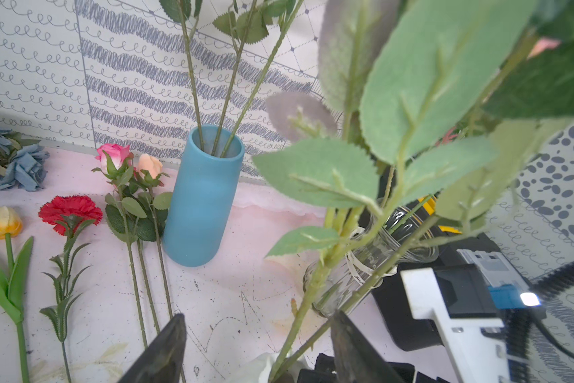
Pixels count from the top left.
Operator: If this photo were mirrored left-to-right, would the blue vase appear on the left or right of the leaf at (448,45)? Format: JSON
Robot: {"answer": "right"}
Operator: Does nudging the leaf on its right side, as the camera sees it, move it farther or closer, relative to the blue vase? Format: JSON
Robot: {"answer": "closer"}
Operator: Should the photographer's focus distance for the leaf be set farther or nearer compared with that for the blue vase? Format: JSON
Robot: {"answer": "nearer"}
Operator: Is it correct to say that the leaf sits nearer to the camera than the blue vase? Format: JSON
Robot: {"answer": "yes"}
